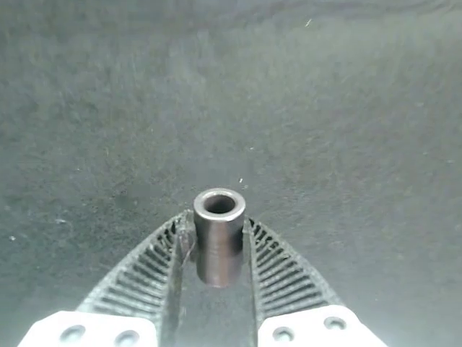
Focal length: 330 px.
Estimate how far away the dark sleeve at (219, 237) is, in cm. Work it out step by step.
Physical size ≈ 4.0 cm
Edge pixels: (219, 188), (219, 287)
Apparent size = 287 - 188 = 99 px
Distance = focal length × physical size / apparent size = 330 × 4.0 / 99 = 13.3 cm
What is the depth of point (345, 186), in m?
0.190
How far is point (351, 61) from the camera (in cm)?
21.6
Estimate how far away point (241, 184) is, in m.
0.178
